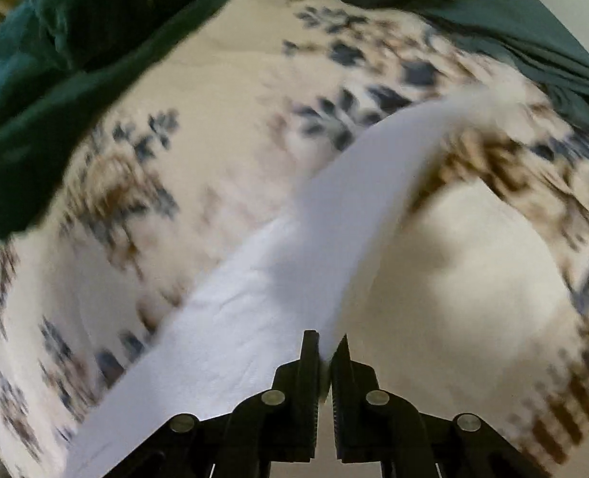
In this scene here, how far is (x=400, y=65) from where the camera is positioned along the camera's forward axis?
299mm

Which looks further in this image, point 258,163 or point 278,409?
point 258,163

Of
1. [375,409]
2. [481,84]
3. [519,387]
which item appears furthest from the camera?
[481,84]

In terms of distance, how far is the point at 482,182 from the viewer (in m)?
0.26

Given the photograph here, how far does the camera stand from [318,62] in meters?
0.31

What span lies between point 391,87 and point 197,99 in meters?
0.23

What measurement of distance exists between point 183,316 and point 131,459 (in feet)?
0.80

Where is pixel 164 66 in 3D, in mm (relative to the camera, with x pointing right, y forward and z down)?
(-196, 346, -255)

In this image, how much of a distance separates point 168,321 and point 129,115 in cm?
28.3

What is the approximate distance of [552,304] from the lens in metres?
0.21

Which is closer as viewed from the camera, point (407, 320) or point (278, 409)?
point (278, 409)

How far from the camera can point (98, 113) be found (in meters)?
0.35

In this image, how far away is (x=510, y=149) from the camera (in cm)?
25.4

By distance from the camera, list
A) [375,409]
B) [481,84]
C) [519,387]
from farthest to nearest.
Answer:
[481,84]
[519,387]
[375,409]

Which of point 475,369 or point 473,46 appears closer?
point 475,369

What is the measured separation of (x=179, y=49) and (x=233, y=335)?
405 millimetres

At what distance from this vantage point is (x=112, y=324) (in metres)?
0.30

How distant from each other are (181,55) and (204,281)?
0.33 metres

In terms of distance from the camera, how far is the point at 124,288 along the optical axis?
29.8 centimetres

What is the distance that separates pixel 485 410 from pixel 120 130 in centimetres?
54.5

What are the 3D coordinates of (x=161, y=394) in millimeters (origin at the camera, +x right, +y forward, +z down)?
(-152, 266, 166)

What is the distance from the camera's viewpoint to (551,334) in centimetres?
20.0

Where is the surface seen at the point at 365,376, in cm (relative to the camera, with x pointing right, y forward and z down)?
(2.3, 8.6, 4.5)
